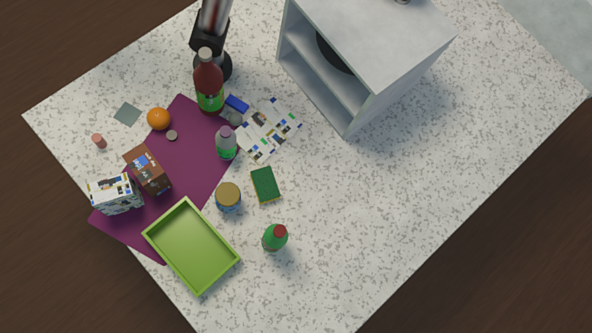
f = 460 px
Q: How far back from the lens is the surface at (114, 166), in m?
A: 1.25 meters
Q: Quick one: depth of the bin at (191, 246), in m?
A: 1.22 meters
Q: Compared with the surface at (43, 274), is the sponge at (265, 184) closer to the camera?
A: yes
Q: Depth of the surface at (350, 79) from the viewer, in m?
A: 1.23 meters
